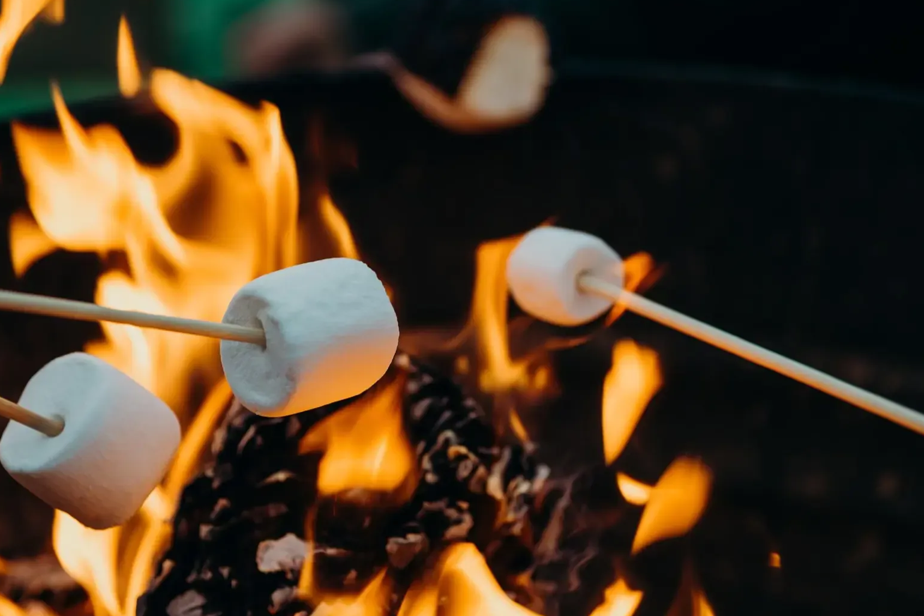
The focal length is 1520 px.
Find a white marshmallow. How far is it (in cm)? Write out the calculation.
Pixel: (91, 440)
Endpoints: (28, 384), (149, 492)
Size in pixels = √((149 − 28)² + (492 − 384)²) = 162 px
Actual size ≈ 2.7 cm
Depth = focal length × actual size ÷ size in pixels = 1520 × 2.7 ÷ 162 = 25.3 cm
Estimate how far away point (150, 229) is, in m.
0.33
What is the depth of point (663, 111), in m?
0.37
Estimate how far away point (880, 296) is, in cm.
36.3
